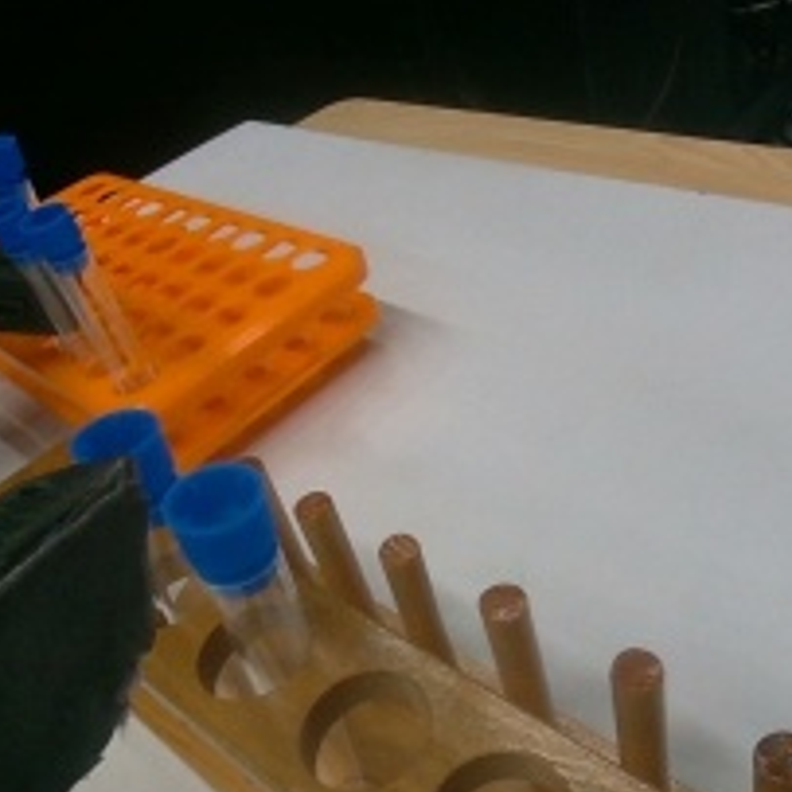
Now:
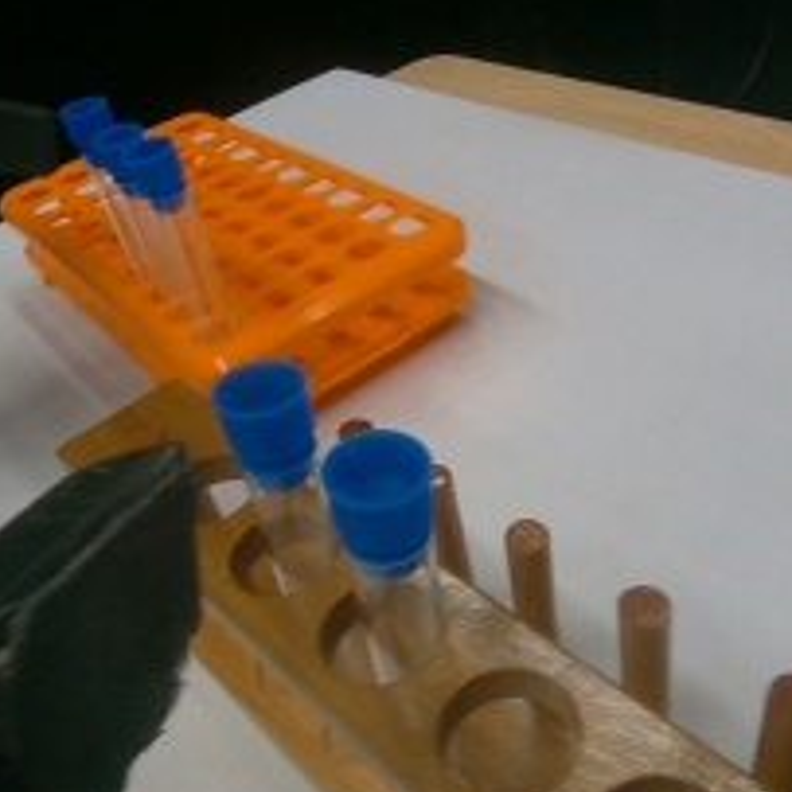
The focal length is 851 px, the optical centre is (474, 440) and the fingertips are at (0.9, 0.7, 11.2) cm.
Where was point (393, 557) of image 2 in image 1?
[239, 578]
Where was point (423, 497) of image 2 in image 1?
[259, 519]
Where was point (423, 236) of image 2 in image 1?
[326, 266]
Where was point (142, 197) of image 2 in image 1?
[43, 262]
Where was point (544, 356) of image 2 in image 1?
[450, 377]
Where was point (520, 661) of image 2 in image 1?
[378, 663]
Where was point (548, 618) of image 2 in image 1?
[433, 625]
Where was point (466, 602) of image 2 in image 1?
[325, 614]
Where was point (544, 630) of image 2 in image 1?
[427, 637]
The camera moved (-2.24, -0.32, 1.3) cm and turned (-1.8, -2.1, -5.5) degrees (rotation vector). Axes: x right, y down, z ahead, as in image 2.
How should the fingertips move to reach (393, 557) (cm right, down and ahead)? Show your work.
Match in image 1: (239, 578)
Lens distortion: small
With the camera's turn undone = (239, 578) rotated by (1.8, 2.1, 5.5) degrees = (262, 528)
Disparity in x = 262 - 393 = -131 px
Pixels from centre = 262 - 474 = -212 px
Depth = (focal length · move right - pixels from centre · move ahead) / disparity = (851 · (-2.24) - (-212) · 1.3) / (-131) = (-1906.24 - (-275.6)) / (-131) = -1630.64 / (-131) = 12.4 cm
Right of the camera = (x - centre x) · depth / focal length = (393 - 474) · 12.4 / 851 = -1.2 cm
Down from the camera = (y - centre y) · depth / focal length = (557 - 440) · 12.4 / 851 = 1.7 cm
Offset = (right, down, depth) - fingertips = (-1.2, 1.7, 12.4) - (0.9, 0.7, 11.2) = (-2.1, 1.0, 1.2) cm
Between the fingers? maybe
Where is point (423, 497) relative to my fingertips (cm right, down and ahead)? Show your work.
Match in image 1: (259, 519)
Lens distortion: small
With the camera's turn undone = (259, 519) rotated by (1.8, 2.1, 5.5) degrees = (287, 472)
Disparity in x = 287 - 423 = -136 px
Pixels from centre = 287 - 474 = -187 px
Depth = (focal length · move right - pixels from centre · move ahead) / disparity = (851 · (-2.24) - (-187) · 1.3) / (-136) = (-1906.24 - (-243.1)) / (-136) = -1663.14 / (-136) = 12.2 cm
Right of the camera = (x - centre x) · depth / focal length = (423 - 474) · 12.2 / 851 = -0.7 cm
Down from the camera = (y - centre y) · depth / focal length = (497 - 440) · 12.2 / 851 = 0.8 cm
Offset = (right, down, depth) - fingertips = (-0.7, 0.8, 12.2) - (0.9, 0.7, 11.2) = (-1.6, 0.1, 1.0) cm
Between the fingers? maybe
